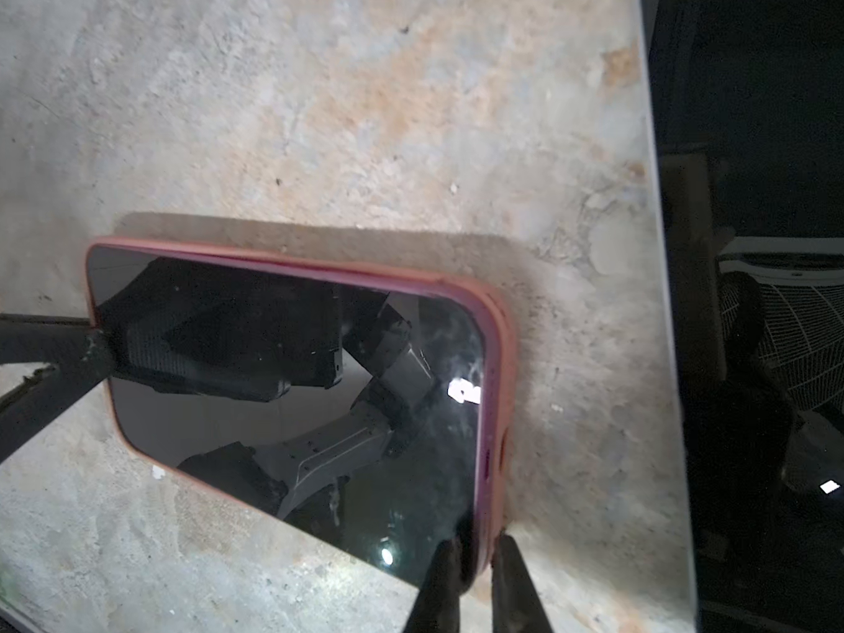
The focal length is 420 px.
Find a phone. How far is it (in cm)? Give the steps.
Pixel: (309, 384)
Edges: (279, 518), (310, 260)
Span in pixels = √((310 - 279)² + (518 - 260)²) = 260 px
True span ≈ 7.0 cm
Depth = focal length · true span / span in pixels = 420 · 7.0 / 260 = 11.3 cm
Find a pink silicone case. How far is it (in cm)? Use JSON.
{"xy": [487, 501], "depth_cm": 9.1}
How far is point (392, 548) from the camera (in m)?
0.104
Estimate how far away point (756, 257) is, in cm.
7.0
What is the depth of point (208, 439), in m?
0.129
